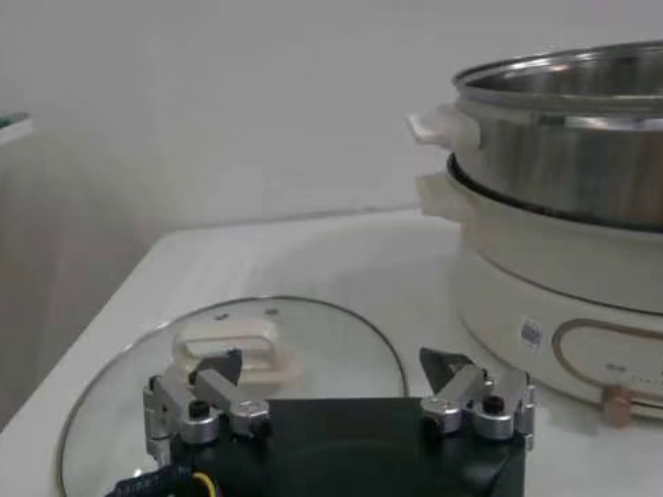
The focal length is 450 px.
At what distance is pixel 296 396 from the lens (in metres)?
0.37

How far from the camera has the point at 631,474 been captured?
0.29 meters

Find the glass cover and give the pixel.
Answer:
(319, 338)

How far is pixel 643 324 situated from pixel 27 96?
773 mm

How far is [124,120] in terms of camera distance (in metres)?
0.64

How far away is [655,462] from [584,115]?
0.23 metres

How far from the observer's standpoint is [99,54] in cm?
60.1

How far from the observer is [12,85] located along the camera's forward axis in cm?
61.8

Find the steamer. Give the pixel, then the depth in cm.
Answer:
(602, 149), 24.5 cm

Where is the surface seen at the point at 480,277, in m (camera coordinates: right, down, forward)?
(0.118, 0.023, 0.361)

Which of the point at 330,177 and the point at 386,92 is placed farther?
the point at 330,177

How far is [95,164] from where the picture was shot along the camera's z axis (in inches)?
26.43

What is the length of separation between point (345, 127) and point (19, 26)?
469 mm

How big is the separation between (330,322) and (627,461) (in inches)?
10.12

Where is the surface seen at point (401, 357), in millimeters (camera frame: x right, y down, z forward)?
(63, 98, 404)

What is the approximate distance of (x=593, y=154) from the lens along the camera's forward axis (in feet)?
0.82

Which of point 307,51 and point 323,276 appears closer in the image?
point 323,276

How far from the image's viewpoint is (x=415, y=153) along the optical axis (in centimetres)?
66.4

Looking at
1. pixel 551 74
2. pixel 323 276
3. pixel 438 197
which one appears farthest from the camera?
pixel 323 276
